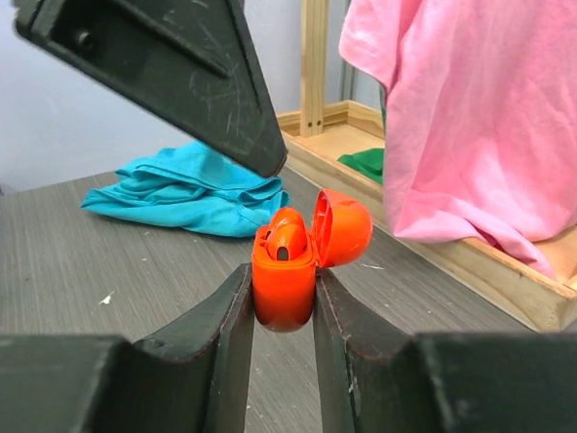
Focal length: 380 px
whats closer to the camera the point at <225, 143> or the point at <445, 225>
point at <225, 143>

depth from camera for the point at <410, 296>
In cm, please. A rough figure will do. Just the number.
40

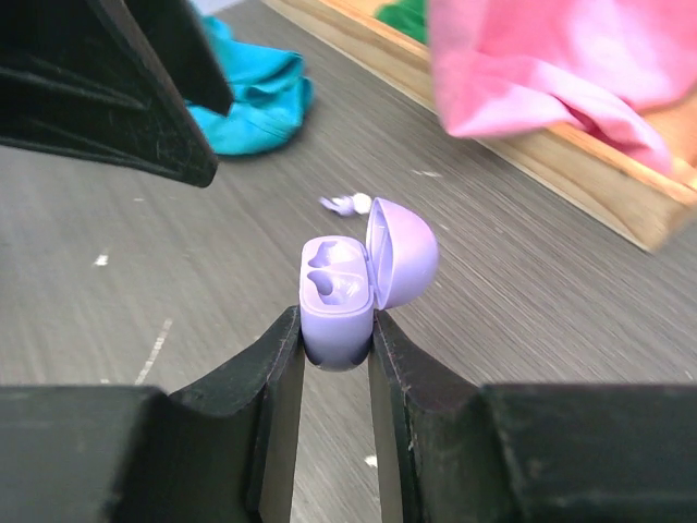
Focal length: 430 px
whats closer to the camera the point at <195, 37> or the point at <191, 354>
point at <195, 37>

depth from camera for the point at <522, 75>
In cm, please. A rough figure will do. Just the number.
34

